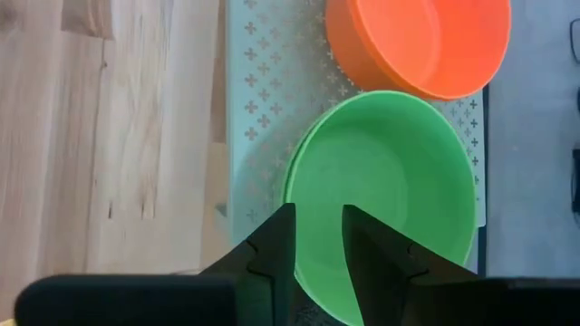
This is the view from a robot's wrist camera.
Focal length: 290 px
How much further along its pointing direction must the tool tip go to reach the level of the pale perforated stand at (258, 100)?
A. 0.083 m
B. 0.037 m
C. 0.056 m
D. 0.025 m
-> A. 0.083 m
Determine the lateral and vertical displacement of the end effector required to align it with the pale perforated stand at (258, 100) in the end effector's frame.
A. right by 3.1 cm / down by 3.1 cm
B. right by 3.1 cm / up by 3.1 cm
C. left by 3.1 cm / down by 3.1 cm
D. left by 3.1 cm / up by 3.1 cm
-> D. left by 3.1 cm / up by 3.1 cm
